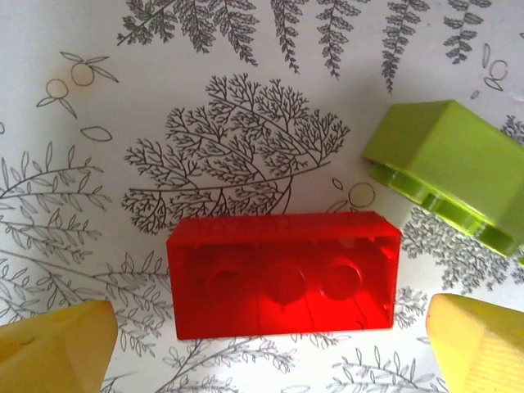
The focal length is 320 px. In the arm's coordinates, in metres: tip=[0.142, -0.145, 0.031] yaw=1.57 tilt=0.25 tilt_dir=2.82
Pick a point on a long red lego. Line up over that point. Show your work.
Long red lego: pixel (290, 273)
Going straight down, the gripper lands at: (270, 313)
Gap right in the picture ≈ 0.006 m
Gap up in the picture ≈ 0.012 m
Picture right, in the arm's axes = (cos(yaw), sin(yaw)) = (cos(1.57), sin(1.57)) = (0.001, 1.000)
Picture up, in the arm's axes = (-sin(yaw), cos(yaw)) = (-1.000, 0.001)
Move = gap right × picture right + gap up × picture up = 0.006 × (0.001, 1.000) + 0.012 × (-1.000, 0.001) = (-0.012, 0.006) m
Target = tip + move = (0.142, -0.145) + (-0.012, 0.006) = (0.130, -0.139) m
Length of the move = √((-0.012)² + 0.006²) = 0.013 m
Lined up before moving (within 0.02 m)? 0.013 < 0.02, so yes
